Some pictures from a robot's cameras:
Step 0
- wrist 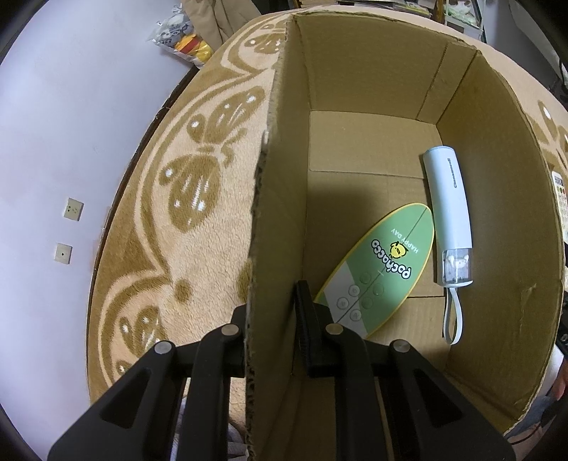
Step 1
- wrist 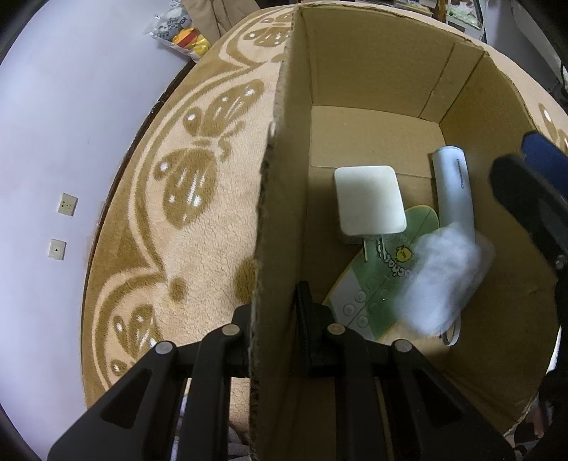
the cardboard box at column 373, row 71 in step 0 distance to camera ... 0.13 m.
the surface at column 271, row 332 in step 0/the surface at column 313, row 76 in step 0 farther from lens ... The surface at column 313, row 76 in step 0.
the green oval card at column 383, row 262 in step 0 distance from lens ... 0.15 m.
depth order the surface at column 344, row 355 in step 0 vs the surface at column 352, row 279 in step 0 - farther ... The surface at column 352, row 279 in step 0.
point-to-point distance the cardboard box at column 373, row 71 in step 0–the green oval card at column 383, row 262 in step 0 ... 0.15 m.
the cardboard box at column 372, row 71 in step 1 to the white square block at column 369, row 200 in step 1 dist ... 0.11 m.
